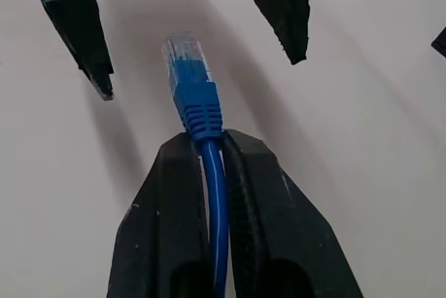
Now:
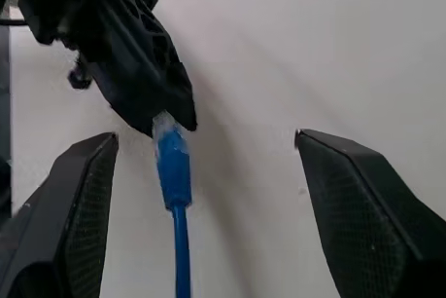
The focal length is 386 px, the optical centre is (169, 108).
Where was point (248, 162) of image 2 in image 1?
hidden
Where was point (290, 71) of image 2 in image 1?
[276, 57]
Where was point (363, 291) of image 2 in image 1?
on the gripper
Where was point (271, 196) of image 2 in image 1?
hidden
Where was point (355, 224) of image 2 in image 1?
on the gripper
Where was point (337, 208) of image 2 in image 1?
on the gripper
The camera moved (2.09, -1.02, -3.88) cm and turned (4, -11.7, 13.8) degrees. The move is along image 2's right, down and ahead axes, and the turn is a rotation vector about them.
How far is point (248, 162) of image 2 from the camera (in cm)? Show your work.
In image 1: hidden, so can't triangulate
Depth by eye ≈ 21.1 cm
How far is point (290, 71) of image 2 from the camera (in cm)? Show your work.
In image 1: (276, 57)
Lens distortion: small
Without the rotation = (276, 57) rotated by (-4, 11.7, -13.8) degrees = (351, 46)
Shift in x = 351 − 290 = 61 px
Pixels from centre = 351 − 169 = 182 px
Depth = (focal length × move right − pixels from centre × move ahead) ÷ shift = (386 × 2.09 − 182 × (-3.88)) ÷ 61 = (806.74 − (-706.16)) ÷ 61 = 1512.9 ÷ 61 = 24.8 cm
